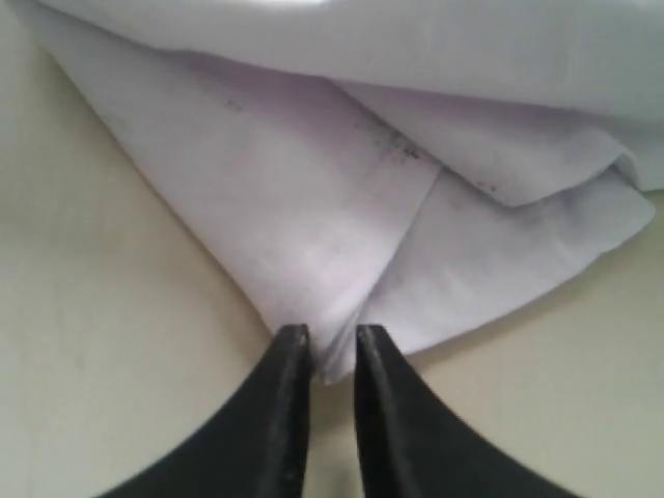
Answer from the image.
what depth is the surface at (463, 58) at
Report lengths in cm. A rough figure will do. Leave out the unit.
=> 13
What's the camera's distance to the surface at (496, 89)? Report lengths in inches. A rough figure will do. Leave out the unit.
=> 5
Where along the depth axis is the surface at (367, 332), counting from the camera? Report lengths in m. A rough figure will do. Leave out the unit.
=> 0.11
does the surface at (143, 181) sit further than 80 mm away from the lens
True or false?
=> true
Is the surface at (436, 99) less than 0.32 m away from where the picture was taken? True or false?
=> true
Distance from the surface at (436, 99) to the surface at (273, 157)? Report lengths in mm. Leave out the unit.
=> 52
